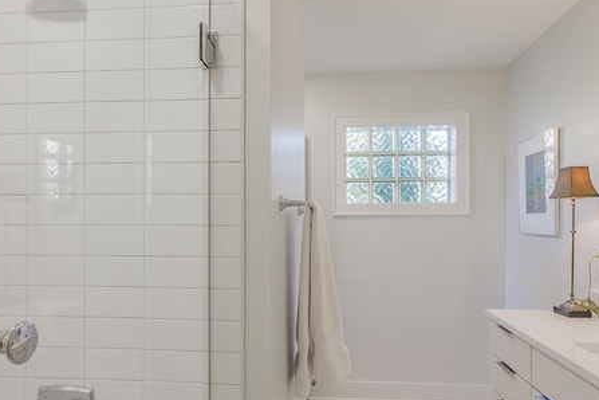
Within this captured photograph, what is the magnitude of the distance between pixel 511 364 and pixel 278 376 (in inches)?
43.5

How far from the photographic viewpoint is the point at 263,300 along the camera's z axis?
3.69ft

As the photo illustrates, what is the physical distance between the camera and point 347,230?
327 centimetres

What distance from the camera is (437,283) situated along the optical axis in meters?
3.20

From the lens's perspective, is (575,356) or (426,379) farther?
(426,379)

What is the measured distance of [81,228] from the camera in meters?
1.03

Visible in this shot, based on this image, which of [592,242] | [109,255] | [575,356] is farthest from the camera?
[592,242]

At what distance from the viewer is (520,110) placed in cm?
299

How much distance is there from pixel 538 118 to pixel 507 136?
44cm

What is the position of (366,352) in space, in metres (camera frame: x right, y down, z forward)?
(0.49, 1.12, 3.20)

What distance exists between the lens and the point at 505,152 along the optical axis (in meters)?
3.20

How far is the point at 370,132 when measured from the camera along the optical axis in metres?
3.37

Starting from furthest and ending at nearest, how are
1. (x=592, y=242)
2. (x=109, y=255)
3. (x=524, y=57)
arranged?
(x=524, y=57) > (x=592, y=242) > (x=109, y=255)

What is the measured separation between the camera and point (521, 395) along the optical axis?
1.71 m

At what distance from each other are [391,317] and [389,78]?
1750 millimetres

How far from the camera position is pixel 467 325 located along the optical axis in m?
3.17

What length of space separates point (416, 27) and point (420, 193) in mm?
1183

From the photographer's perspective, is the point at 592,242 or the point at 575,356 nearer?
the point at 575,356

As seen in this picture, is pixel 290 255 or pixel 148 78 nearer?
pixel 148 78

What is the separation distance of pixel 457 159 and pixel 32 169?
114 inches

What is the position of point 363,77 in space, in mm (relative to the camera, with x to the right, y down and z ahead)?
(471, -899, 3347)

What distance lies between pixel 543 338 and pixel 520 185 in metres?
1.55

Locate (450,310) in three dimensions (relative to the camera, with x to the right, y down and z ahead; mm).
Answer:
(1091, 803, 3186)
